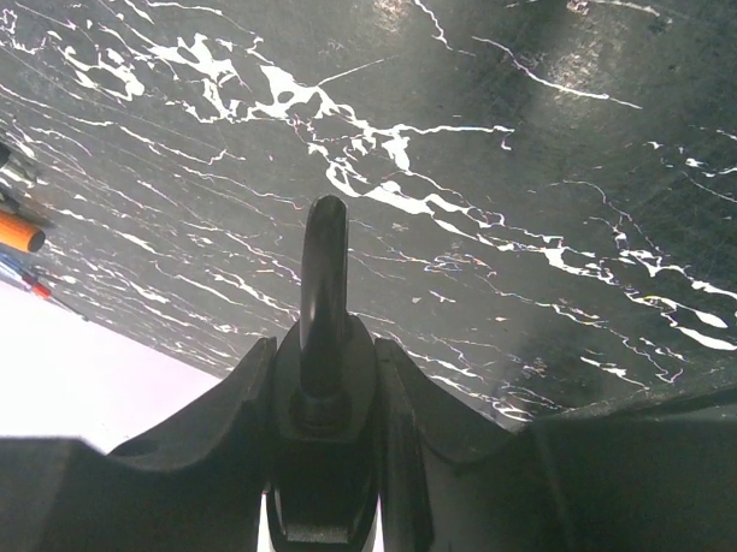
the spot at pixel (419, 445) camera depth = 0.08 metres
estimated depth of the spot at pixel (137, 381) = 0.77 metres
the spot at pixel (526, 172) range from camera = 0.20 metres
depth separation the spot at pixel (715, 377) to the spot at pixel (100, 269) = 0.22 metres
